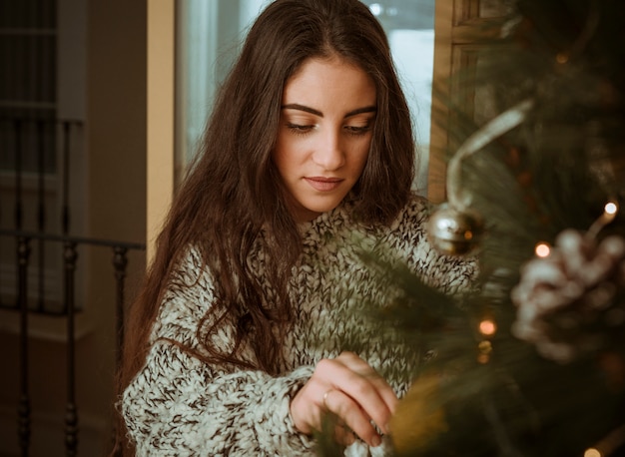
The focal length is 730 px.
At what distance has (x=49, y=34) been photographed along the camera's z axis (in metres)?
4.22

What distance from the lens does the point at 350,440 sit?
38cm

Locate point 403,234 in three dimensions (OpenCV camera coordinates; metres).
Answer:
(0.17, 0.01, 1.32)

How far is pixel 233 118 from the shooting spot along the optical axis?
1255mm

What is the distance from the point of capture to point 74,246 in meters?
2.45

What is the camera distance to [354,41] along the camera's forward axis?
116cm

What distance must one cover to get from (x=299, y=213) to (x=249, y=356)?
34 cm

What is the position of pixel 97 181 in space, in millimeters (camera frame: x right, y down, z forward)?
(-1158, -255, 3918)

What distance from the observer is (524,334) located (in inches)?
12.0

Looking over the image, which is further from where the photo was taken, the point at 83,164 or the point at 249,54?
the point at 83,164

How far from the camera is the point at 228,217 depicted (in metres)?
1.21

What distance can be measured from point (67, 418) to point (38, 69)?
98.7 inches

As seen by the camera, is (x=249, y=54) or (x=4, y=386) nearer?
(x=249, y=54)

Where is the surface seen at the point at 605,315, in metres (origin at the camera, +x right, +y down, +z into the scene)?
(0.12, 0.04, 0.29)

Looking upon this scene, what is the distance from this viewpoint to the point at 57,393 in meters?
4.25

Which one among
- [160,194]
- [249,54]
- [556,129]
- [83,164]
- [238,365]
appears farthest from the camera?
[83,164]

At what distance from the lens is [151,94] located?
199 cm

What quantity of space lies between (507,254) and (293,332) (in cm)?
88

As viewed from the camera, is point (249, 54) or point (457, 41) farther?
point (249, 54)

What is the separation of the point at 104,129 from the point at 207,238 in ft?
9.59

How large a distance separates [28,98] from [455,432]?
4601mm

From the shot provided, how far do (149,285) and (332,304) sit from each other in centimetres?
85

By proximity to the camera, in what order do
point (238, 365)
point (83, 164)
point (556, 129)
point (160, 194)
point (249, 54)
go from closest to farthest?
point (556, 129)
point (238, 365)
point (249, 54)
point (160, 194)
point (83, 164)
